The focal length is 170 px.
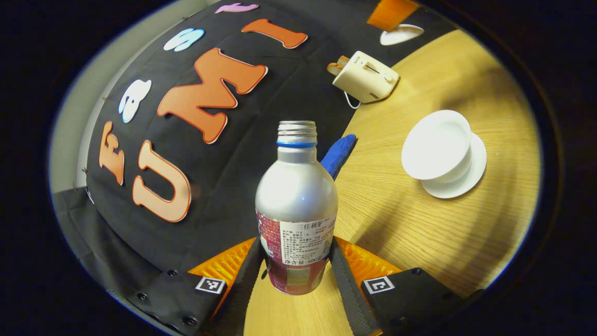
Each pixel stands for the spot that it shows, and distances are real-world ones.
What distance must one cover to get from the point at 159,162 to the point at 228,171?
0.863ft

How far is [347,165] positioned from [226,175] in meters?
0.34

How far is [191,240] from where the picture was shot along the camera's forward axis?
1.479ft

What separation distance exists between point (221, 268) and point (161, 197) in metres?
0.56

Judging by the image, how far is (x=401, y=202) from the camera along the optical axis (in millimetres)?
169

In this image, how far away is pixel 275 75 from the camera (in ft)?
1.57

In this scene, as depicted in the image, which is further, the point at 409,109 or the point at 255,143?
the point at 255,143

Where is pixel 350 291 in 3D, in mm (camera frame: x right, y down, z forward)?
(29, 75, 60)

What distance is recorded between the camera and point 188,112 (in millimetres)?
407

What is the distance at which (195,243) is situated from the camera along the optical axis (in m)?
0.45

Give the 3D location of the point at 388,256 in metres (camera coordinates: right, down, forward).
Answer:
(0.099, 0.108, 0.133)

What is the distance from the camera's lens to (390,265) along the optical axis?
7.8cm

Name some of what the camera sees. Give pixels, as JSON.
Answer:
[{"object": "open white teacup", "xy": [438, 145]}, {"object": "uncapped silver water bottle", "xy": [296, 211]}]

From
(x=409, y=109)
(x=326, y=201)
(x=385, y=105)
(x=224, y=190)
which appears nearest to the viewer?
(x=326, y=201)

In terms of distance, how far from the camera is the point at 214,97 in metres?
0.42

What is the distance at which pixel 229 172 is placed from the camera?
1.510 feet

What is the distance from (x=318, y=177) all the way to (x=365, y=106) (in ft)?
1.66

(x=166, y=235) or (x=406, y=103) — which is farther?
(x=166, y=235)
